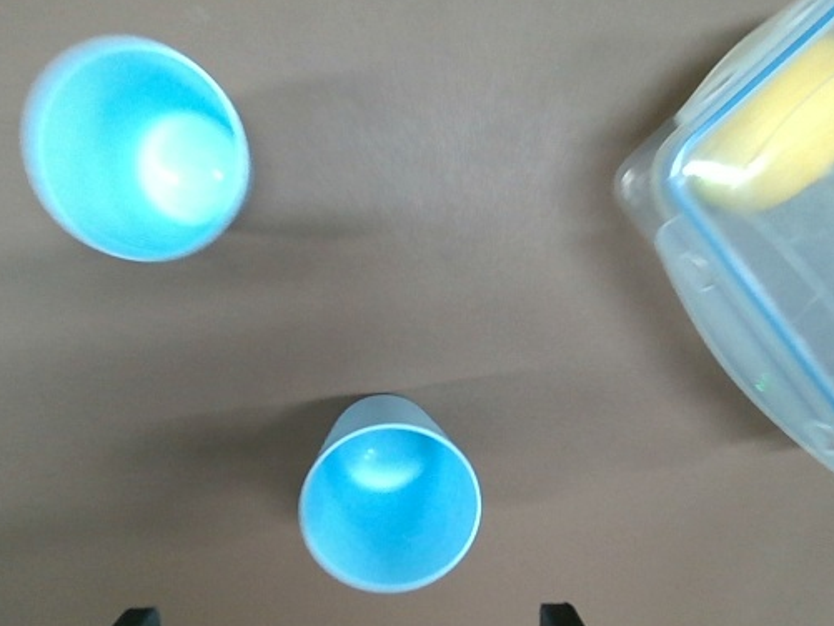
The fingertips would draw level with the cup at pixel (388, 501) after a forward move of 18.7 centimetres.
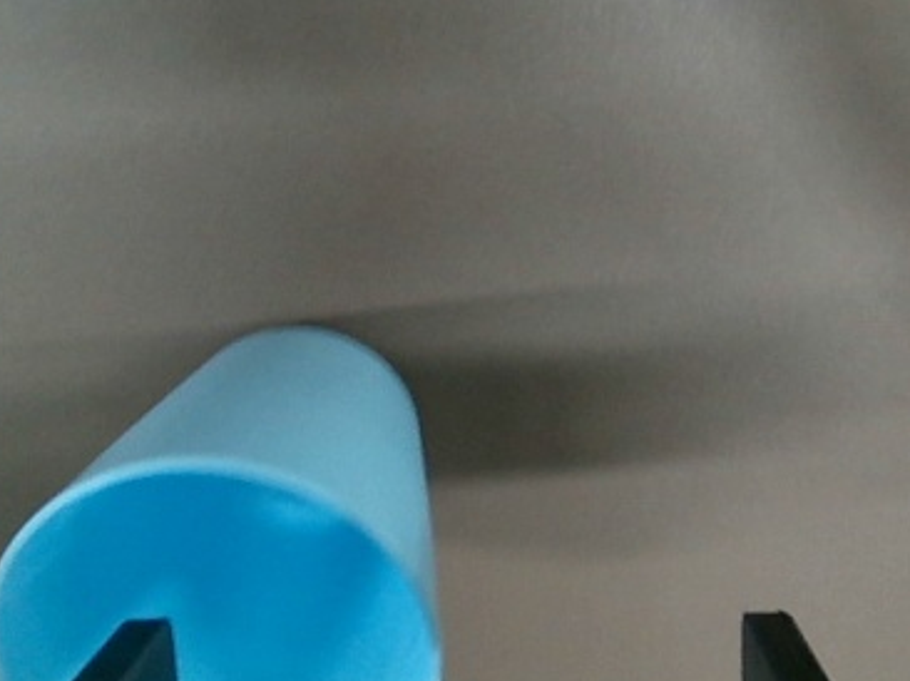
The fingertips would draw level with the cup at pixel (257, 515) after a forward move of 8.3 centimetres.
